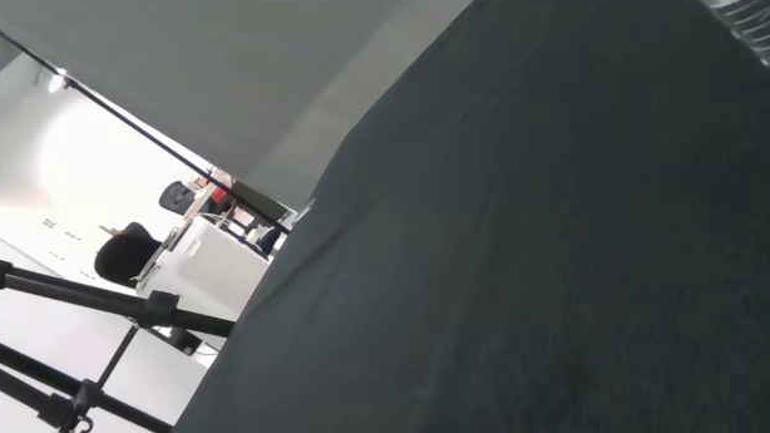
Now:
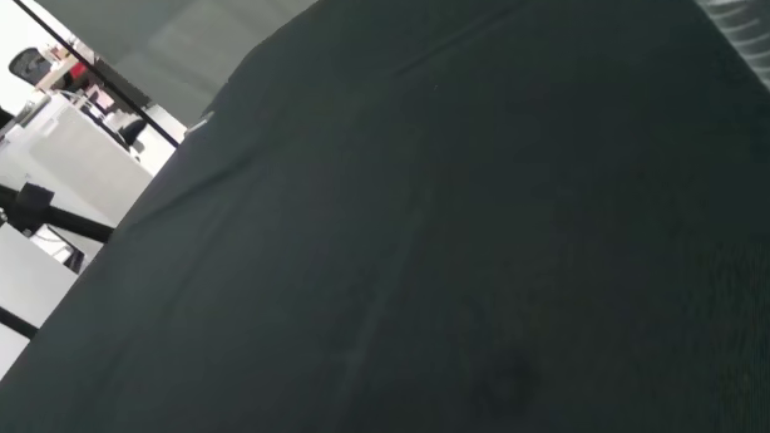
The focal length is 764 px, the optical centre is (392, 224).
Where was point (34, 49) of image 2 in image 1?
[179, 182]
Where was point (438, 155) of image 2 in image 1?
[498, 183]
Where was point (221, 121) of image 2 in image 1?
[321, 204]
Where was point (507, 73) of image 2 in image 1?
[557, 91]
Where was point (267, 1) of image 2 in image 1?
[370, 96]
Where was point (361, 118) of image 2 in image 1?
[434, 169]
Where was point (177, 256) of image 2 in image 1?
[283, 333]
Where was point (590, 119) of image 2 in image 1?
[633, 112]
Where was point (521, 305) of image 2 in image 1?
[573, 305]
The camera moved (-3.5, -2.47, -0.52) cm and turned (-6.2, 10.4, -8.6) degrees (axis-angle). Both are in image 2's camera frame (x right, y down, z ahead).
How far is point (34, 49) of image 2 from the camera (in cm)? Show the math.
In image 1: (179, 182)
Lens distortion: small
Without the rotation = (179, 182) rotated by (6.2, -10.4, 8.6) degrees = (32, 47)
Parallax in x = 32 - 34 = -2 px, too small to triangulate
Depth by eye ≈ 545.4 cm
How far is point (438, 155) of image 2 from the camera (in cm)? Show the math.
In image 1: (498, 183)
Lens distortion: small
Without the rotation = (498, 183) rotated by (6.2, -10.4, 8.6) degrees = (371, 106)
Parallax in x = 371 - 438 = -67 px
Pixels from centre = 371 - 392 = -21 px
Depth = (focal length · move right - pixels from centre · move ahead) / parallax = (764 · (-3.5) - (-21) · (-0.52)) / (-67) = (-2674 - 10.92) / (-67) = -2684.92 / (-67) = 40.1 cm
